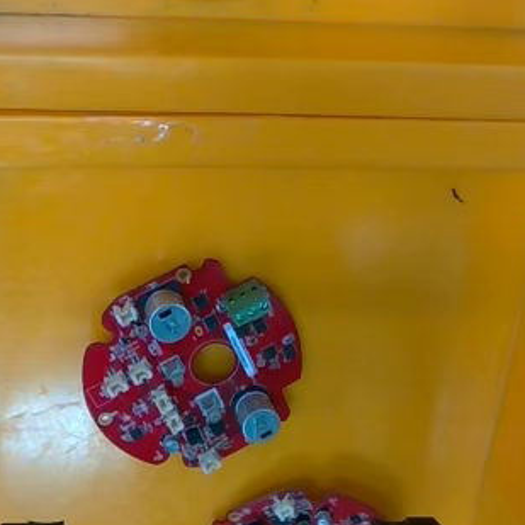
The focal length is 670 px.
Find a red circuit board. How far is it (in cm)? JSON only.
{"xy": [141, 396], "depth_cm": 27.3}
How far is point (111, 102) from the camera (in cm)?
18.0
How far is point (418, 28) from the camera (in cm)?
24.2
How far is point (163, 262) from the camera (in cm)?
26.7
